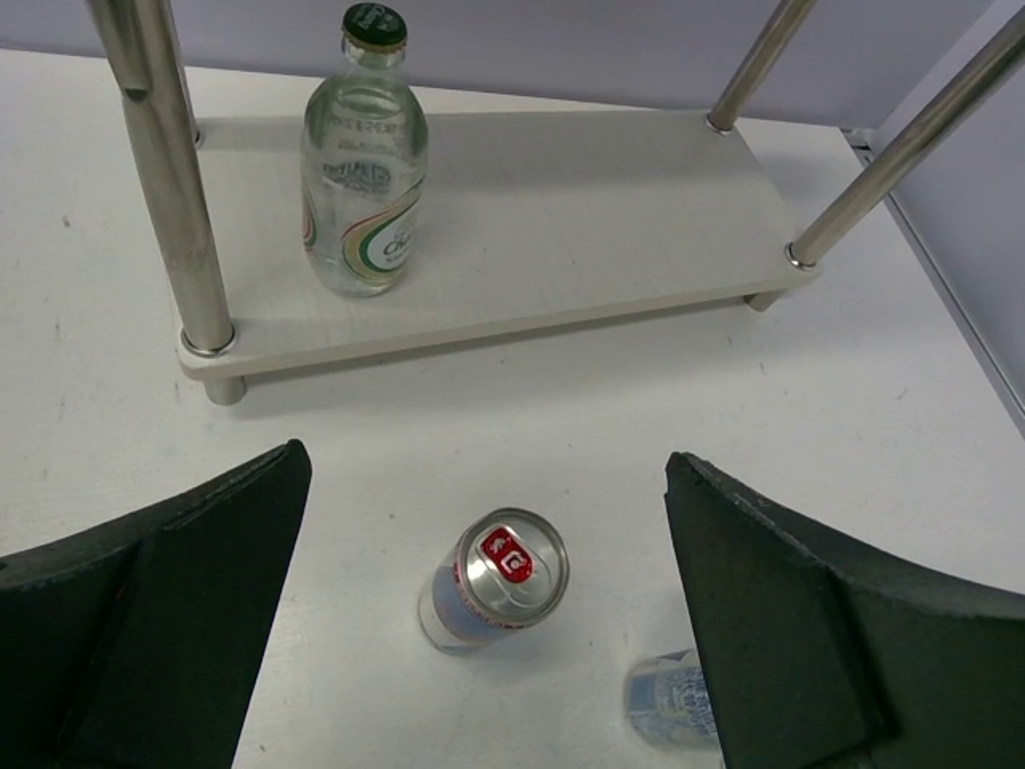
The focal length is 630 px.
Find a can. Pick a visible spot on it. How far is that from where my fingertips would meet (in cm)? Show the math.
Where the fingertips would meet: pixel (485, 463), depth: about 14.9 cm
Can: pixel (503, 577), depth: about 27.1 cm
Forward = object depth - fingertip depth = 27.1 - 14.9 = 12.2 cm
Right of the fingertips: about 0.3 cm
Down from the fingertips: about 6.4 cm
Straight-line distance = sqrt(forward^2 + right^2 + down^2) = sqrt(12.2^2 + 0.3^2 + 6.4^2) = 13.8 cm
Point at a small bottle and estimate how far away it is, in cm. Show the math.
Position in the image: (364, 124)
Edge pixels: (301, 149), (426, 149)
Size in pixels = 426 - 301 = 125 px
True size: about 6.2 cm
Distance from the camera = focal length * true size / size in pixels = 630 * 6.2 / 125 = 31.2 cm
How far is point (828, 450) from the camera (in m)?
0.53
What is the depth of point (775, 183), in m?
0.68
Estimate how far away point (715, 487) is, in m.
0.12
